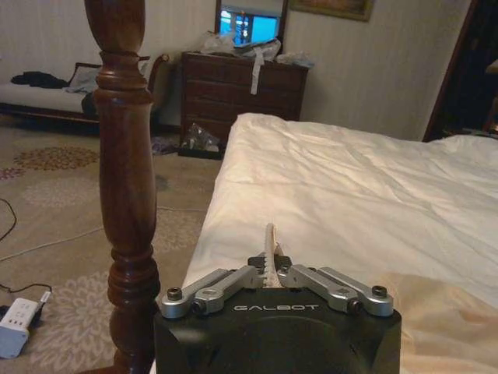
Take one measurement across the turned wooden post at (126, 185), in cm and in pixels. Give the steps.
True size ≈ 8.8 cm
Opposite edges: (101, 187), (154, 183)
Size in pixels = √((154 - 101)² + (187 - 183)²) = 53 px
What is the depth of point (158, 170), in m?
2.433
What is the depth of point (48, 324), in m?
1.042
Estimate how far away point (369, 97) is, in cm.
345.8
